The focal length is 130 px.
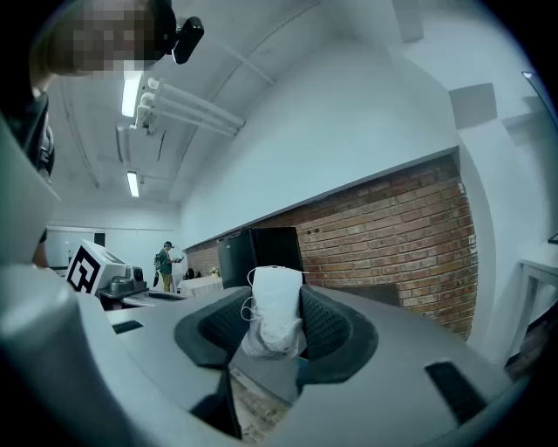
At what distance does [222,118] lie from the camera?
62.16 inches

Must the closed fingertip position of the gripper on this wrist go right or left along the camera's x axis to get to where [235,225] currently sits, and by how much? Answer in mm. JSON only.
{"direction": "left", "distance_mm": 476}

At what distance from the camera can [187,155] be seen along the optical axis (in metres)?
2.255

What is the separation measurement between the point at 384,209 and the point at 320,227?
0.461 m

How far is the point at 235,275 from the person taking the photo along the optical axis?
2.275 ft

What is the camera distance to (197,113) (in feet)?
4.169

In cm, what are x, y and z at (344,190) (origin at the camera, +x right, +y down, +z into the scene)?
(48.9, -21.6, 86.8)

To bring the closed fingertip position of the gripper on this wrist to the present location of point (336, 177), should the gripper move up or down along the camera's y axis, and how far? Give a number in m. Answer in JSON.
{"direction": "up", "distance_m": 0.333}

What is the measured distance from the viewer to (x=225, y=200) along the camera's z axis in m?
1.732

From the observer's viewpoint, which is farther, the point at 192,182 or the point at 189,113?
the point at 192,182

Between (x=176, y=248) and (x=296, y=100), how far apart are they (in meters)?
4.501

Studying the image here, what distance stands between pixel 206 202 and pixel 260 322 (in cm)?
251.5

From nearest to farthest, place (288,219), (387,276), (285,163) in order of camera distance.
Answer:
1. (387,276)
2. (285,163)
3. (288,219)

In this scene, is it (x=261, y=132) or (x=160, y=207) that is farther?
(x=160, y=207)

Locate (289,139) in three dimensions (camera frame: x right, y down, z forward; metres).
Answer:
(0.119, -0.725, 1.058)

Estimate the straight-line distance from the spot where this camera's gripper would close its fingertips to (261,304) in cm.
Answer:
2.0

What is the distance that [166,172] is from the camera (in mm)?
2589

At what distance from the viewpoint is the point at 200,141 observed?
6.674 ft

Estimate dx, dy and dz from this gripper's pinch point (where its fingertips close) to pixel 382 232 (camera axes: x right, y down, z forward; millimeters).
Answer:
(670, 21, 587)

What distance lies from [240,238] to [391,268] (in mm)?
921

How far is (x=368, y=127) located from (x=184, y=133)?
2724 millimetres

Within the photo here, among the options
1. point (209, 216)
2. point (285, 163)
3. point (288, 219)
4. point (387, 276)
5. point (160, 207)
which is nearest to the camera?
point (387, 276)

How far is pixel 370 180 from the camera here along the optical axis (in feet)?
2.469

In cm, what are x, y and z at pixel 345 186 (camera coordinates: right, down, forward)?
(44.5, -22.2, 77.5)

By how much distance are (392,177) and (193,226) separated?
3.280 m

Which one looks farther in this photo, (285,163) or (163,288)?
(163,288)

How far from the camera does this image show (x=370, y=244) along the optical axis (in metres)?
0.735
